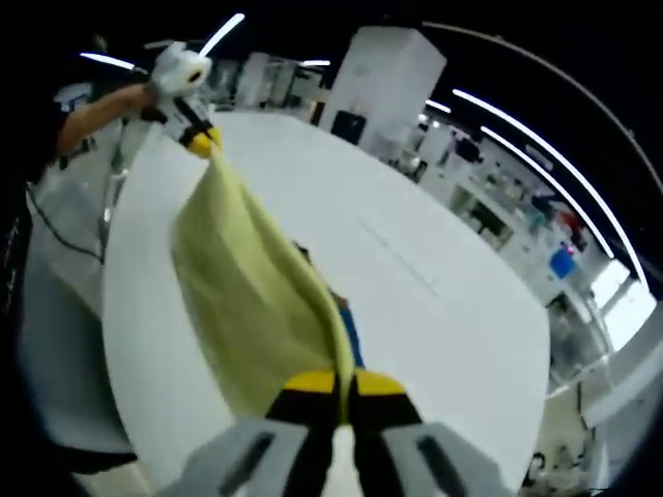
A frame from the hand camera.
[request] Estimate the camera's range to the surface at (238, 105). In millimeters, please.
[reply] 3719
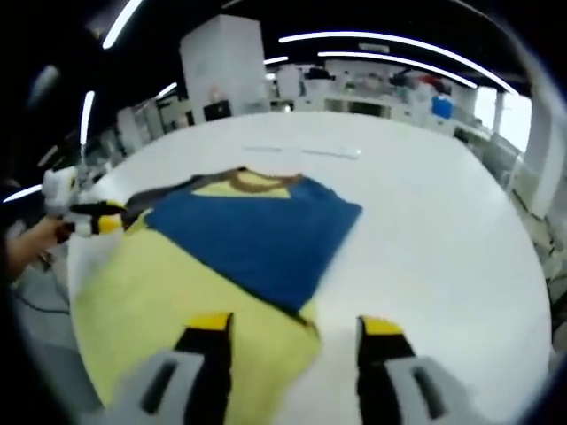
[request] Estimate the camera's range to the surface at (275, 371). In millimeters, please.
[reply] 104
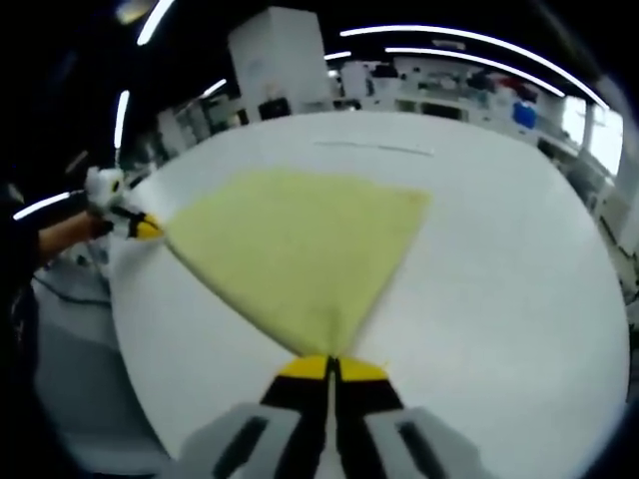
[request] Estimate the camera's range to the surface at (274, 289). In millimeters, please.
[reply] 167
